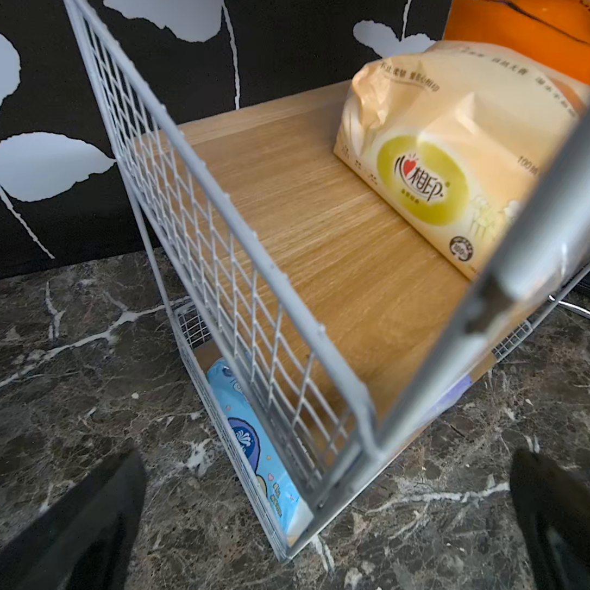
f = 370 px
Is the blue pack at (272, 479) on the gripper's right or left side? Left.
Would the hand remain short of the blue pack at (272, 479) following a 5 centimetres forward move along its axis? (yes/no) Yes.
